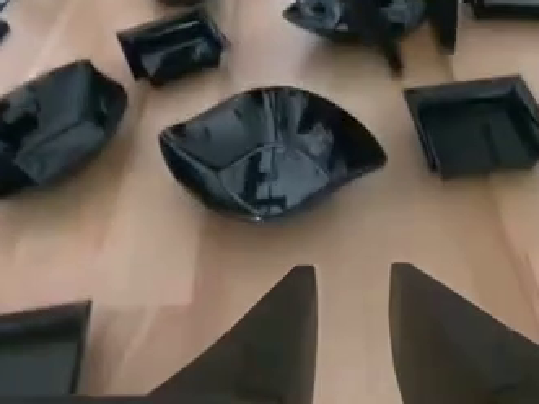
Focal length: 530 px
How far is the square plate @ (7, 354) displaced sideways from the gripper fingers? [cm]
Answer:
left by 13.1
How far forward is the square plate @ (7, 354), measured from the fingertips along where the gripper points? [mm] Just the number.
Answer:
80
